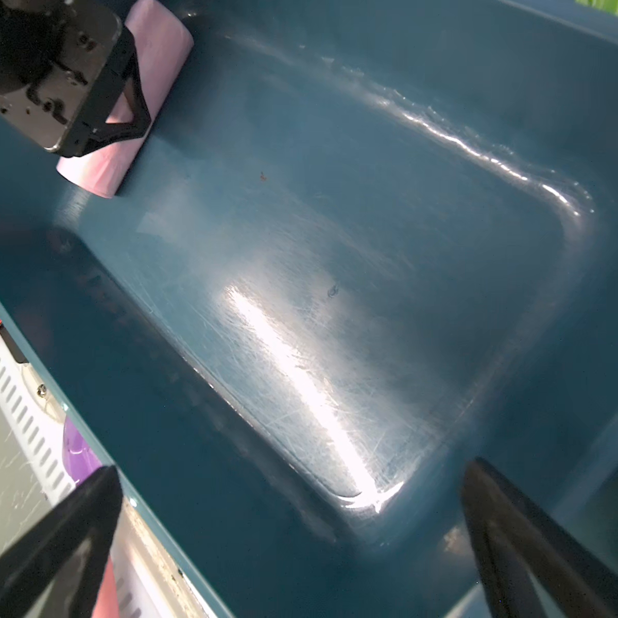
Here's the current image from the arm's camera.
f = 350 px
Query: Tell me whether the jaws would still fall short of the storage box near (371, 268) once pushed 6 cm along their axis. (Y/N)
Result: Y
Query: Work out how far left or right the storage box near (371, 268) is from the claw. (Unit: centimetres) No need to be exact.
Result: right: 5
